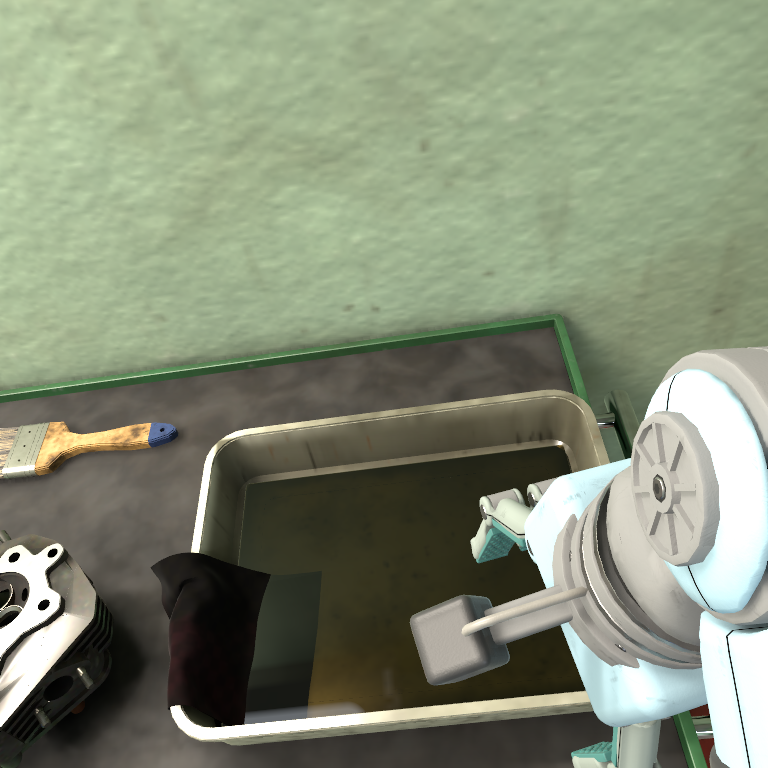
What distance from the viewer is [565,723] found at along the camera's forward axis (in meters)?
0.485

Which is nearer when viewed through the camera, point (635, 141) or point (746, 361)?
point (746, 361)

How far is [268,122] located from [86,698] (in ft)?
1.539

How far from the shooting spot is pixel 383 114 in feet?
1.885

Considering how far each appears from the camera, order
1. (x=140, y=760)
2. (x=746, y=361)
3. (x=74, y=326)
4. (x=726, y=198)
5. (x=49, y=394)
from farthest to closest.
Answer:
(x=49, y=394) → (x=74, y=326) → (x=726, y=198) → (x=140, y=760) → (x=746, y=361)

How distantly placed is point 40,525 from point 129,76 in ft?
1.321

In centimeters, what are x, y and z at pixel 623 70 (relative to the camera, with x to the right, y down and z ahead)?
(18.6, -24.4, 55.7)

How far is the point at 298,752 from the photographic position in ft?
1.631

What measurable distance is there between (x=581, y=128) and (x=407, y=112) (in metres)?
0.145

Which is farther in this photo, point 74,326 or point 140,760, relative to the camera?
point 74,326

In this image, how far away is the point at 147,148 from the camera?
0.586 metres

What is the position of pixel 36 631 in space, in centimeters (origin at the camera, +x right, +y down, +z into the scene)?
(-24.1, 17.2, 49.7)

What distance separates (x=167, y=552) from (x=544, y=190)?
1.501 feet

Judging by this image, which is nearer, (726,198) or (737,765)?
(737,765)

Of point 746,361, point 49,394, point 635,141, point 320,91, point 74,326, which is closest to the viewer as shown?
point 746,361

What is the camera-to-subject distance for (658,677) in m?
0.225

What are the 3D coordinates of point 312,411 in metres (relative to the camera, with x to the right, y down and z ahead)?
(-0.071, 0.027, 0.709)

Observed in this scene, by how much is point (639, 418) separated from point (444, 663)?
2.304ft

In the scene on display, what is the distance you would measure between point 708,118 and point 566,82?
0.421ft

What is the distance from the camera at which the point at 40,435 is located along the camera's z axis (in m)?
0.721

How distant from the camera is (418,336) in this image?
744 mm

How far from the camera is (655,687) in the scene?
223mm

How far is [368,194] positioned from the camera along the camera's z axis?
62.7cm
